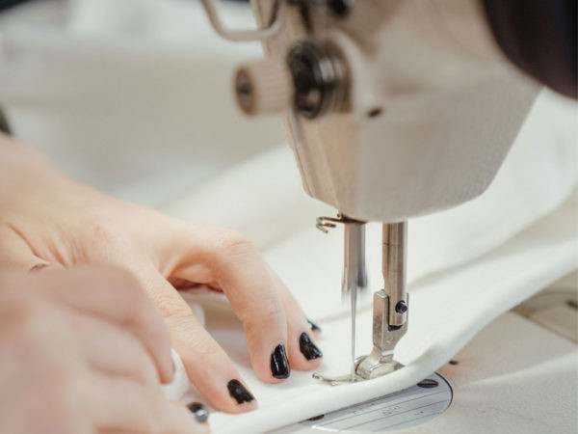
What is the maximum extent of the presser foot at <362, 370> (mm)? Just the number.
32
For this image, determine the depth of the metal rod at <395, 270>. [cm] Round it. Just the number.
43
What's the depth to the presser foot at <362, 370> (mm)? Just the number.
438
